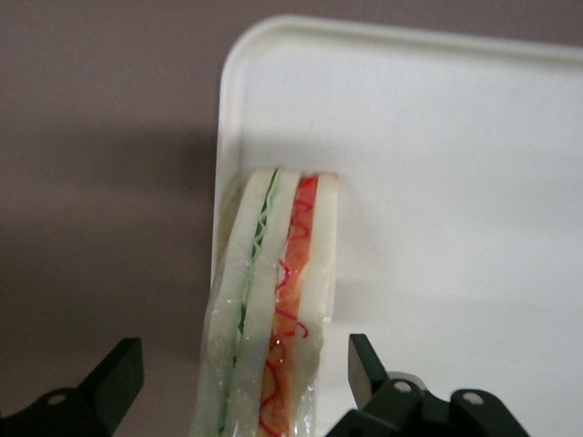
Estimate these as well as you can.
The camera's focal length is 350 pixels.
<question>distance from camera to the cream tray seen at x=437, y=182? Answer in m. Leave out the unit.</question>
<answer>0.202</answer>
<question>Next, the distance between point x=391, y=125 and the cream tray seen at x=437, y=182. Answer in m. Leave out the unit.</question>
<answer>0.043</answer>
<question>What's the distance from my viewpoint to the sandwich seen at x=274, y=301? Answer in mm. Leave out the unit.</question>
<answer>141</answer>
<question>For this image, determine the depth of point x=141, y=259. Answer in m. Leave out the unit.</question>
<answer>0.218</answer>
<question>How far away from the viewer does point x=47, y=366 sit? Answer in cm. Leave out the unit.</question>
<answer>24.4</answer>
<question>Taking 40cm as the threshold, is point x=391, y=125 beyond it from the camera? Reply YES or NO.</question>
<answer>NO.</answer>
